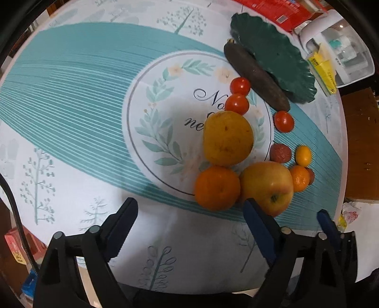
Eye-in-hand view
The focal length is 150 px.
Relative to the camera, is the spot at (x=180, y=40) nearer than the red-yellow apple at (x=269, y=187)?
No.
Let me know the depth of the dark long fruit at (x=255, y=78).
16.2 cm, roughly.
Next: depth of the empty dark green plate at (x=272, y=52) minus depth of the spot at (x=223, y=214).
The empty dark green plate at (x=272, y=52) is 3.9 cm farther back.
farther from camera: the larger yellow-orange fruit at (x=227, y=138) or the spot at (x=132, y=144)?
The spot at (x=132, y=144), by depth.
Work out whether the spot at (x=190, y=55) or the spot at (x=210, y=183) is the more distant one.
The spot at (x=190, y=55) is the more distant one.
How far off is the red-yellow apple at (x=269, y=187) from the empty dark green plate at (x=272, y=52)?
About 28.3 cm.
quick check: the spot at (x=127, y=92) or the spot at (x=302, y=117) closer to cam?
The spot at (x=127, y=92), I think.
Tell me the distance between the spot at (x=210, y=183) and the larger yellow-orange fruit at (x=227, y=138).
Approximately 4.3 cm.
